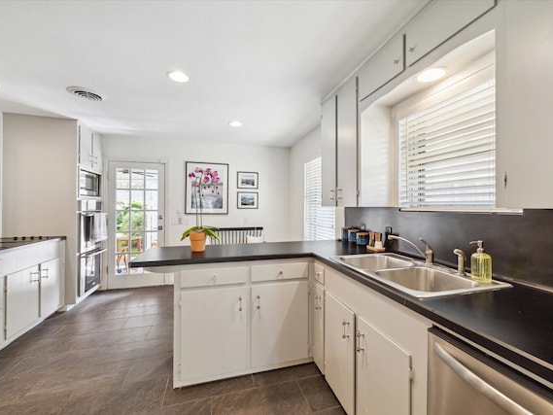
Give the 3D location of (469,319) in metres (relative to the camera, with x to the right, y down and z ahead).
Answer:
(0.66, 0.38, 0.83)

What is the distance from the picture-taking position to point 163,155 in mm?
4225

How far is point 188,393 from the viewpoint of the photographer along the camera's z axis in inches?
70.9

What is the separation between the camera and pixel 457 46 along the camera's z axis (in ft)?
3.79

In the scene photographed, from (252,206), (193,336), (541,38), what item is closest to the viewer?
(541,38)

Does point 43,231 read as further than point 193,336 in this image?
Yes

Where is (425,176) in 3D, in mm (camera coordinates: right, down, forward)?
(1036, -216, 1708)

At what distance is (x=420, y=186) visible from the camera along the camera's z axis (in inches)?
68.7

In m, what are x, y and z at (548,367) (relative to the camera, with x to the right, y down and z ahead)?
(0.66, 0.39, 0.58)

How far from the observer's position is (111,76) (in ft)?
7.16

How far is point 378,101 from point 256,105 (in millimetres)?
1397

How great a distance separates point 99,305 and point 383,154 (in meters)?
3.94

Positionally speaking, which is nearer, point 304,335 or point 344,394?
point 344,394

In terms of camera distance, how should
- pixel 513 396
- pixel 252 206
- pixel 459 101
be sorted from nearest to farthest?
1. pixel 513 396
2. pixel 459 101
3. pixel 252 206

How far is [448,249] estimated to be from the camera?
1.56m

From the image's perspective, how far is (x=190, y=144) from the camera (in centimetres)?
435

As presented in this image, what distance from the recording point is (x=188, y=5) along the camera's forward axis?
139cm

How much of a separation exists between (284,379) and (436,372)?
53.0 inches

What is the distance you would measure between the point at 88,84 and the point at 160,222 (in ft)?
7.63

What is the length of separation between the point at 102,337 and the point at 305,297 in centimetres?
216

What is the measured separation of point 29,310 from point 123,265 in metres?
1.46

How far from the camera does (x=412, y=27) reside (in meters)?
1.40

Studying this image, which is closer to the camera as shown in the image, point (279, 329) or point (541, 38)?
point (541, 38)
